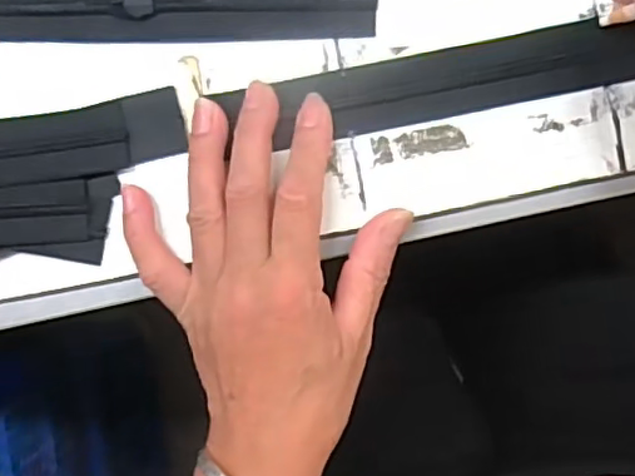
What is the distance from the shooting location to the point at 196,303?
1.029 ft

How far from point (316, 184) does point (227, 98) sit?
0.06m

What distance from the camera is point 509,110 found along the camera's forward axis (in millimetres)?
320

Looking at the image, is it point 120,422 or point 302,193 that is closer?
point 302,193

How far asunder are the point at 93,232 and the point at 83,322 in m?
0.46

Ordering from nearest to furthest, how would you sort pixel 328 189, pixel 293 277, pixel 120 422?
pixel 293 277 < pixel 328 189 < pixel 120 422

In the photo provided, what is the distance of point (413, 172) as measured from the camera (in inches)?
12.65

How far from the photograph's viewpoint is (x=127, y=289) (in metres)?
0.33

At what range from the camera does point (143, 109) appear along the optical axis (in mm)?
321

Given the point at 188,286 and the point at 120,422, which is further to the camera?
the point at 120,422

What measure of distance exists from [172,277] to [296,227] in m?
0.06

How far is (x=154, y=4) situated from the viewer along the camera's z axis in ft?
1.04

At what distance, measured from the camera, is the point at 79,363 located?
74.5 cm

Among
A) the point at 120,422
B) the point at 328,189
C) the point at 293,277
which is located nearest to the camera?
the point at 293,277

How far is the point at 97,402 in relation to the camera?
0.75 metres

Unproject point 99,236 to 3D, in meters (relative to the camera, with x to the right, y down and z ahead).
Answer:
(-0.100, -0.001, 0.321)

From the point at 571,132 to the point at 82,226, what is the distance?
224 mm

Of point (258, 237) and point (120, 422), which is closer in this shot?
point (258, 237)

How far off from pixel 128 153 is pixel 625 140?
0.729ft

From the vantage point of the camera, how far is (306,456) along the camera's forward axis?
304 mm

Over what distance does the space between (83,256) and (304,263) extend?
0.11 m

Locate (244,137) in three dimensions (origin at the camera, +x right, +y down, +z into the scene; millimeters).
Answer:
(-32, -43, 304)

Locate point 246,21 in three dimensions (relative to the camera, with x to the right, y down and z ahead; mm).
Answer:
(-33, -98, 321)
